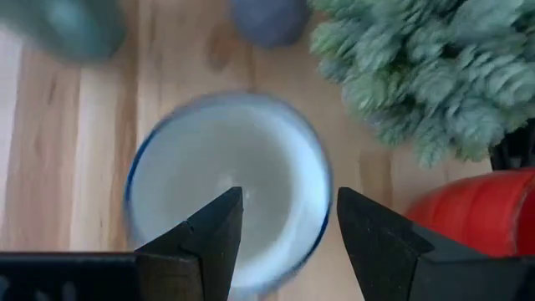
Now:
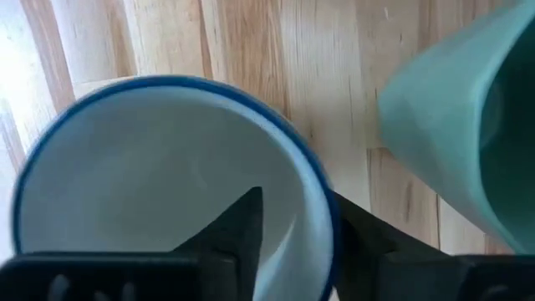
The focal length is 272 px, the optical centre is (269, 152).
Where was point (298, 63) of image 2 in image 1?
out of view
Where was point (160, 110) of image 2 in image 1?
out of view
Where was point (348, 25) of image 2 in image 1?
out of view
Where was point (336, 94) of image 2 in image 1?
out of view
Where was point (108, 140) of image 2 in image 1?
out of view
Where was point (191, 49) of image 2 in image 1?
out of view
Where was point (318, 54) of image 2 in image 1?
out of view
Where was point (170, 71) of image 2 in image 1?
out of view
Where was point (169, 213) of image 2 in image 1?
out of view
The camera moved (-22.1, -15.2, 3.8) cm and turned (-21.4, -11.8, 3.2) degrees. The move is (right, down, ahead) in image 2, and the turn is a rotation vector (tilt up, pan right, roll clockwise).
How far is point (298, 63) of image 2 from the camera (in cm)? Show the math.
Match in image 1: out of view, so can't triangulate
Depth by eye ~ 15.8 cm
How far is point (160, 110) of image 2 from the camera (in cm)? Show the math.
Match in image 1: out of view, so can't triangulate
Depth by eye ~ 11.5 cm
